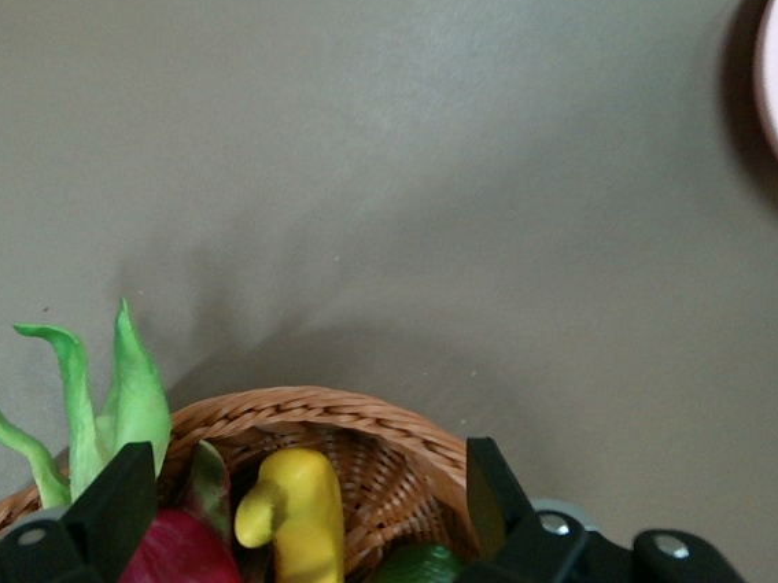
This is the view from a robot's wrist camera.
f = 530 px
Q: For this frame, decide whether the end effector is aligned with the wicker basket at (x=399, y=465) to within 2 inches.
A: No
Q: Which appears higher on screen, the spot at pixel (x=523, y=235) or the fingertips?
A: The spot at pixel (x=523, y=235)
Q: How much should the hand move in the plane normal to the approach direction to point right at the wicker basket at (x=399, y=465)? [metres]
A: 0.042 right, 0.074 down
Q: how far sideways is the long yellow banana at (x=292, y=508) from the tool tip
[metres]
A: 0.011 left
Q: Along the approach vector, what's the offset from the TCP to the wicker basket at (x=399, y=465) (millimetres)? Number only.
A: 126
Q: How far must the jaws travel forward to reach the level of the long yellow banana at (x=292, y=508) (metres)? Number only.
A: 0.050
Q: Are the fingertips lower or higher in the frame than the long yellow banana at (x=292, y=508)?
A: Higher
